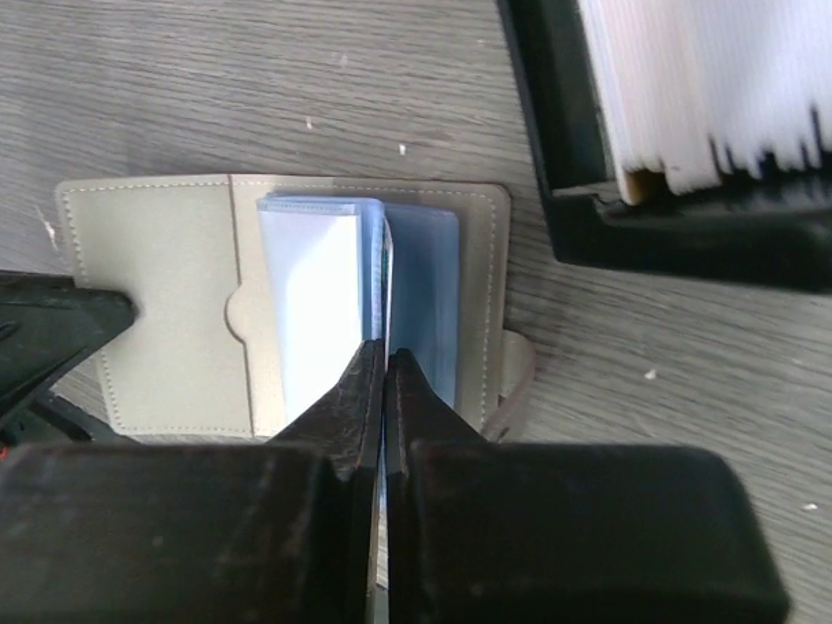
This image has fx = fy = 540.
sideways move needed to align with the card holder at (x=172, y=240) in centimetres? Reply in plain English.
For the fingers to line up with the card holder at (x=172, y=240), the hand should shift 8.0 centimetres left.

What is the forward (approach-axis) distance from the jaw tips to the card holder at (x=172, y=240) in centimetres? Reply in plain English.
Only counting the approach direction, the card holder at (x=172, y=240) is forward of the fingertip plane by 5.9 centimetres.

